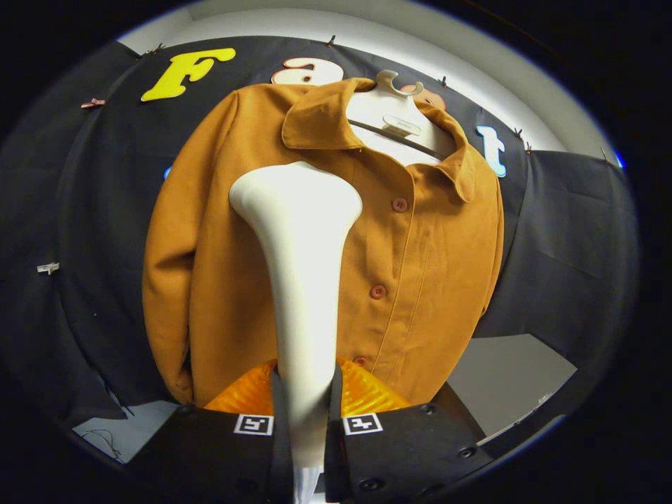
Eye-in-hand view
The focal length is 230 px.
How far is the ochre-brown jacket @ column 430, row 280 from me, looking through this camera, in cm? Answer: 23.6 cm
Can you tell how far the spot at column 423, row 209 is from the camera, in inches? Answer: 8.7 in
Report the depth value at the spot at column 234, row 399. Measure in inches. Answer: 2.9 in
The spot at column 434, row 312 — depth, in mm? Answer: 243 mm
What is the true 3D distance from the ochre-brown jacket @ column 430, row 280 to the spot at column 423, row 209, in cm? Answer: 8.7 cm
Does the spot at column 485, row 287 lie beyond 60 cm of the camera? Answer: No
